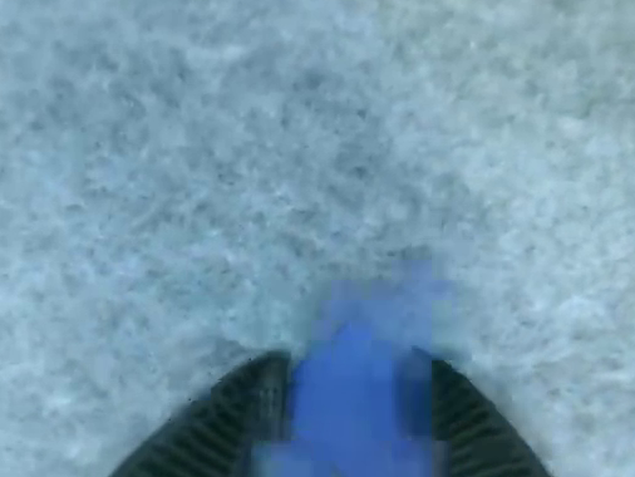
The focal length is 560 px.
How much distance lies between pixel x=325, y=55 and pixel x=336, y=434, point to point in cm? Answer: 7.7cm
How far do you reckon pixel x=215, y=427 is from pixel x=581, y=215 in cm? Answer: 8.2cm
what depth is pixel x=467, y=349 at
(Unit: cm) Answer: 11.8cm
Which is the far one, pixel x=280, y=54 or pixel x=215, y=427? Answer: pixel x=280, y=54
